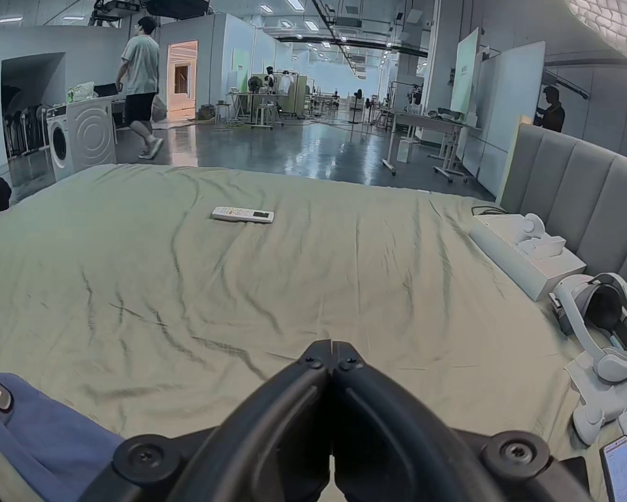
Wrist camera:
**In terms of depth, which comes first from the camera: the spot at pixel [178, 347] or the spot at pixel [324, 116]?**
the spot at pixel [178, 347]

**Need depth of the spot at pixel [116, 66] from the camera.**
about 15.3 feet

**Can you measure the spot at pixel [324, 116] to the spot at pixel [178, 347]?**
about 22.1 feet

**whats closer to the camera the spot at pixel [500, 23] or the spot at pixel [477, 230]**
the spot at pixel [477, 230]

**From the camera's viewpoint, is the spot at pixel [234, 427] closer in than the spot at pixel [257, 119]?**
yes

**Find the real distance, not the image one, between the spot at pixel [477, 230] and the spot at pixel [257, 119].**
about 19.8 feet

